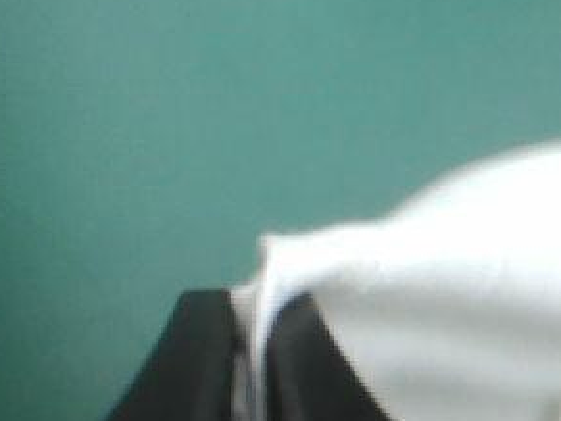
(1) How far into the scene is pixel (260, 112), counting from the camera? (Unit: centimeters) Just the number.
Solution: 50.1
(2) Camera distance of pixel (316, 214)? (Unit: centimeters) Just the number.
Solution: 48.4
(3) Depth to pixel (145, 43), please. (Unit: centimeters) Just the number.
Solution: 50.7
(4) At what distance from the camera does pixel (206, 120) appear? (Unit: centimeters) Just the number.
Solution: 49.5
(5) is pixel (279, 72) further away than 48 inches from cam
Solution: No.
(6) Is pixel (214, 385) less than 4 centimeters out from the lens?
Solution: No.
